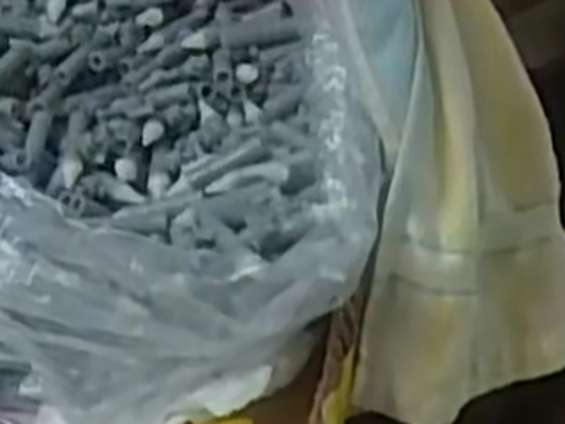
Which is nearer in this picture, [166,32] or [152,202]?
[152,202]

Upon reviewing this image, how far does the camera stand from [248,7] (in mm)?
588

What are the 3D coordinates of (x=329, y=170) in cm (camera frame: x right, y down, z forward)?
(1.8, -1.6, 48.1)

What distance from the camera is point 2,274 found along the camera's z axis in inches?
17.75

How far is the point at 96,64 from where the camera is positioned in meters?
0.58

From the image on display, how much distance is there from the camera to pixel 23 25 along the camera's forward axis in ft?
1.88

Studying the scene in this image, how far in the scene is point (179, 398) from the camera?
46.3 cm

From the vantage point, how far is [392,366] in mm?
505

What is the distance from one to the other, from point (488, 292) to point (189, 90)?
164mm

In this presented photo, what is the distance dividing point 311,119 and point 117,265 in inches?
4.74

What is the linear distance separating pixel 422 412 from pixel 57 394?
156 mm

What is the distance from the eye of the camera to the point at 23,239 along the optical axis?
1.486 ft

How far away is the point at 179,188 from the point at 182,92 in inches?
2.41

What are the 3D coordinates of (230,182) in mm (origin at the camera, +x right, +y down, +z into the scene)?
(-23, -13, 518)

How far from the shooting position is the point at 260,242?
1.555 ft

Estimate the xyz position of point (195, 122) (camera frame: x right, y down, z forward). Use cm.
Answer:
(-4.1, -4.2, 55.9)

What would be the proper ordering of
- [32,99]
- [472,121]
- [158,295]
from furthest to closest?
1. [32,99]
2. [472,121]
3. [158,295]

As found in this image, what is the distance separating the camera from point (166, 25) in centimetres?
58.3

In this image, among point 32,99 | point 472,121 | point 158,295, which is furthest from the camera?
point 32,99

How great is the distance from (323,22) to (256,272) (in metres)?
0.12

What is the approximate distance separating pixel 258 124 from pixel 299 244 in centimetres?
9.5

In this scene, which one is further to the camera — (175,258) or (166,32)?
(166,32)
